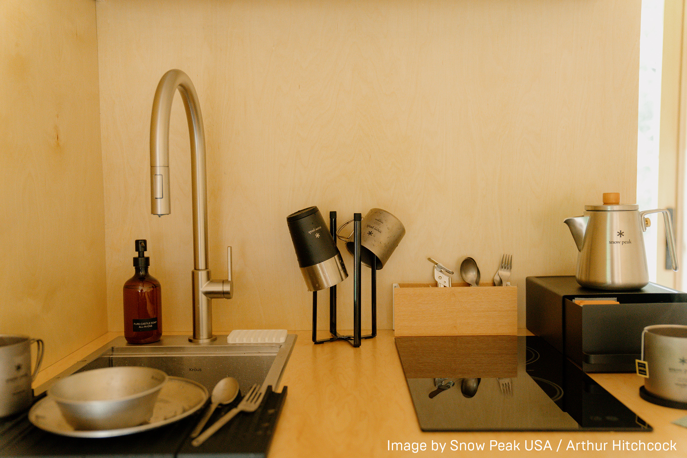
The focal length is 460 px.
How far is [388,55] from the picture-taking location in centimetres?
119

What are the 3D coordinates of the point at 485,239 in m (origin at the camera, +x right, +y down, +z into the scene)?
(0.37, 0.03, 1.22)

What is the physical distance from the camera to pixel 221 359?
41.8 inches

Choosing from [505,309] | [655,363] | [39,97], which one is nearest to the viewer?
[655,363]

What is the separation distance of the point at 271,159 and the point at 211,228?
0.24 metres

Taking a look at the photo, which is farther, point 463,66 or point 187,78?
point 463,66

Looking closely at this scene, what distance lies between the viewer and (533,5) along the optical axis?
3.88ft

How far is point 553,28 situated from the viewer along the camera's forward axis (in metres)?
1.19

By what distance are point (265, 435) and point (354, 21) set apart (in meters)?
0.99

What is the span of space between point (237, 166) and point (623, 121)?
1006 mm

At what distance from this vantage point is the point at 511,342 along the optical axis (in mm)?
1094

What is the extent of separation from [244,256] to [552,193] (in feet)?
2.71

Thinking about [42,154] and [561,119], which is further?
[561,119]

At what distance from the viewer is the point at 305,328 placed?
123 centimetres

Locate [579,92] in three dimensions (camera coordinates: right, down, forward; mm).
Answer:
(610, -354, 1195)

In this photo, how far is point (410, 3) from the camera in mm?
1185

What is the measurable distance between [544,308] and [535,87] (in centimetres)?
56

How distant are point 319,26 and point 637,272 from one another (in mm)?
949

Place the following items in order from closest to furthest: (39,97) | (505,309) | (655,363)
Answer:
(655,363), (39,97), (505,309)

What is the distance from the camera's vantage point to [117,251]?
1.21 metres

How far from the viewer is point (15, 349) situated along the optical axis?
689 millimetres

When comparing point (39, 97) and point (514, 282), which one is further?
point (514, 282)

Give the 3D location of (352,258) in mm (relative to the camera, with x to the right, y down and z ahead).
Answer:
(24, 77, 1213)
